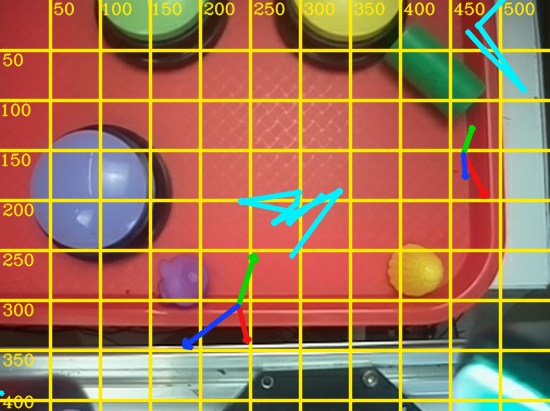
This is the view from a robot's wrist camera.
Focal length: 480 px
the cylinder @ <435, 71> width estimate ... 3.0 cm
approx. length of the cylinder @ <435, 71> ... 6.0 cm
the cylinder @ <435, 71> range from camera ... 28.7 cm
